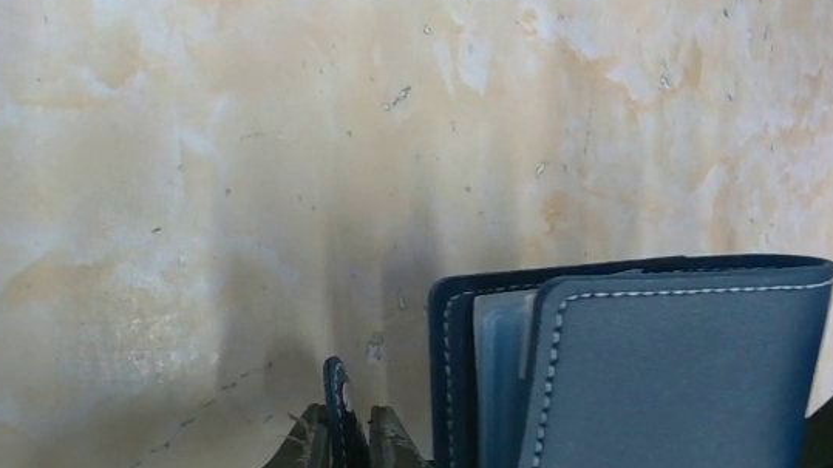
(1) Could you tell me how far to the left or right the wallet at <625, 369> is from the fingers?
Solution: 4.9 centimetres to the right.
